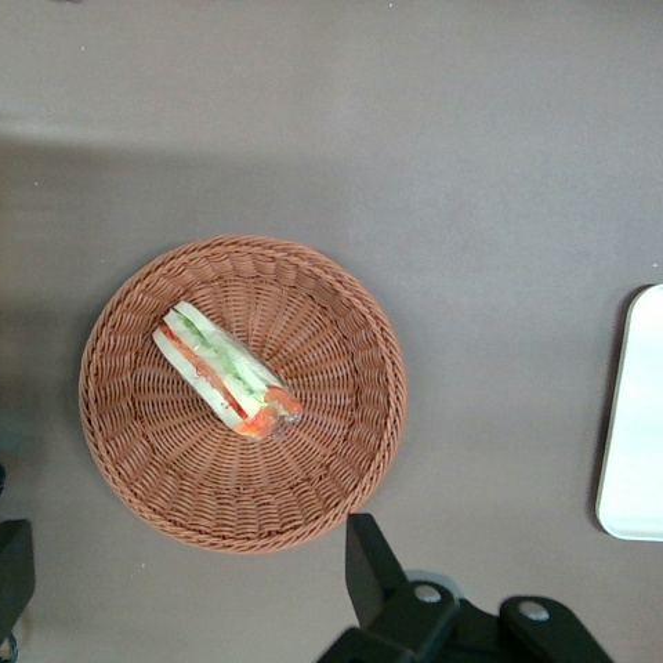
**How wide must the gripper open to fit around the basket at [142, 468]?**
11.6 inches

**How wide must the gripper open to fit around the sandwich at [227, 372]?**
2.1 inches

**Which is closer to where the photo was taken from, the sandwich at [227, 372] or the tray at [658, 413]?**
the sandwich

